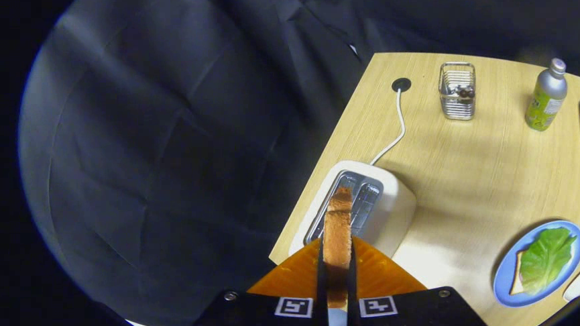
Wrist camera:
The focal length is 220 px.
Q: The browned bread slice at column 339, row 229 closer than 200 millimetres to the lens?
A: Yes.
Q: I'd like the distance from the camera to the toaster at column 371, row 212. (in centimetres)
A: 27.3 centimetres.
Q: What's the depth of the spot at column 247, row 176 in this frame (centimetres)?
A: 78.1 centimetres.
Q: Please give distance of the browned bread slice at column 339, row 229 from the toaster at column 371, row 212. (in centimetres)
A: 17.7 centimetres.
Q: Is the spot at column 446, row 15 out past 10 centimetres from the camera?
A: Yes.
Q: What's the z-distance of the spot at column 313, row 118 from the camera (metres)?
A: 1.018 metres.
